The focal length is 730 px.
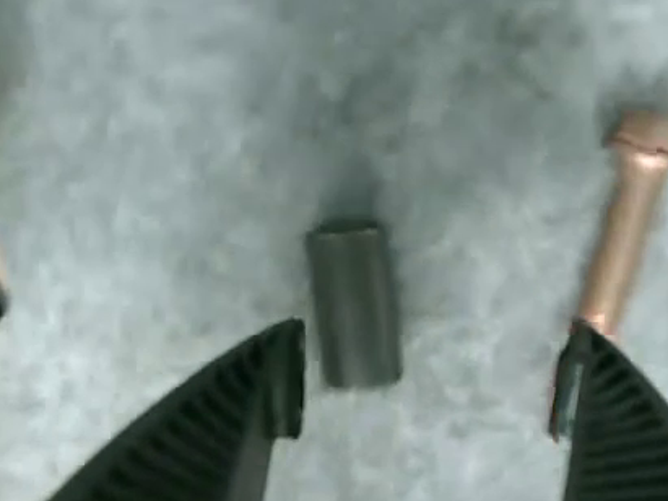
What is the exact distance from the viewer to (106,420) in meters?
0.164

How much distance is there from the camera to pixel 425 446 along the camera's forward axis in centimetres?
16.4

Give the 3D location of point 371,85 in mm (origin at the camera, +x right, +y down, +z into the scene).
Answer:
(8, -34, 149)

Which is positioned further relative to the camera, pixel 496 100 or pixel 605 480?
pixel 496 100

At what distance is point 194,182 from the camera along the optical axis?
0.154 m

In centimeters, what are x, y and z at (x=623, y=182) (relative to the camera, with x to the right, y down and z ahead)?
(6.1, -1.4, 15.1)

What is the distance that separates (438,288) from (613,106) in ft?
0.174

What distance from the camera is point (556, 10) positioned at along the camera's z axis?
0.145 meters

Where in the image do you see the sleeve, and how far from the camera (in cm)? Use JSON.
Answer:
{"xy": [355, 303], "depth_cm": 14.8}

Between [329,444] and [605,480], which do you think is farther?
[329,444]

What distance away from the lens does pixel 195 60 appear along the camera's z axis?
5.87 inches

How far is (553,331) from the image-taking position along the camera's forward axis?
0.159 m

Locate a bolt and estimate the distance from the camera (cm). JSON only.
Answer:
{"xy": [633, 222], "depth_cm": 15.1}

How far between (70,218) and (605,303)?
114mm

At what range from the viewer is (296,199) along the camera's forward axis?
15.4 cm

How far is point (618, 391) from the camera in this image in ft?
0.348

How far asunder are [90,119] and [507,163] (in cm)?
8.7

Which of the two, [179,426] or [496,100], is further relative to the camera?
[496,100]

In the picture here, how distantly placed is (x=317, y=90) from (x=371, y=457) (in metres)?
0.081
